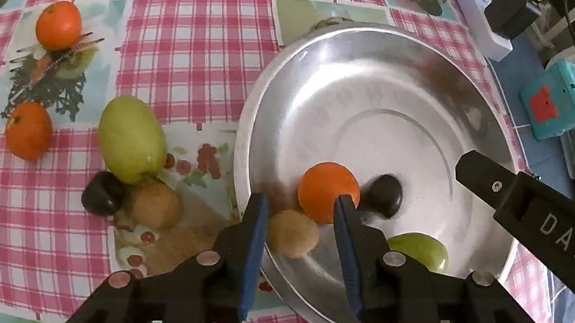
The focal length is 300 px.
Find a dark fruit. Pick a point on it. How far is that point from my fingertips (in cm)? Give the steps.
Where the fingertips would meet: pixel (296, 201), depth ≈ 13.1 cm
Dark fruit: pixel (384, 195), depth ≈ 18.8 cm
Ahead = object depth − fingertip depth = 18.8 − 13.1 = 5.7 cm
Right of the fingertips ≈ 5.8 cm
Down from the fingertips ≈ 1.3 cm
Distance = √(ahead² + right² + down²) = √(5.7² + 5.8² + 1.3²) = 8.2 cm
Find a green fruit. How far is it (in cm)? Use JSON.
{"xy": [423, 250], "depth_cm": 15.7}
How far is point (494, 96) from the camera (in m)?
0.289
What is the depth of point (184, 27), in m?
0.213
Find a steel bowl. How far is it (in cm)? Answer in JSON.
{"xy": [389, 35], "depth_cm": 22.5}
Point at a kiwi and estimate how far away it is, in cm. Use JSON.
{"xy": [292, 233], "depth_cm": 14.7}
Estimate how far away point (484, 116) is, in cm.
23.2
